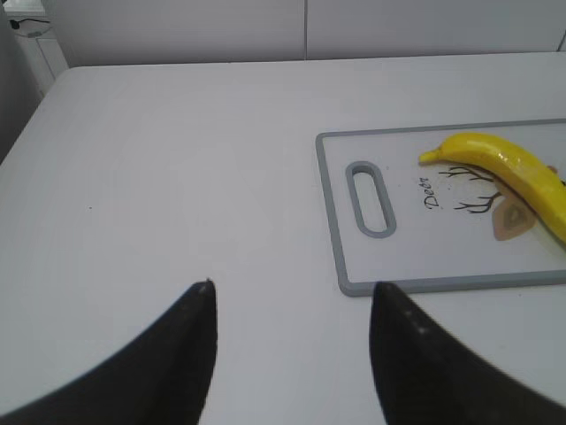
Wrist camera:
Prompt: Turn the picture upside down. Is the handle now to the left or right of the banana?
Response: Right.

Prompt: Which side edge of the image is the banana not close to, right or left?
Response: Left.

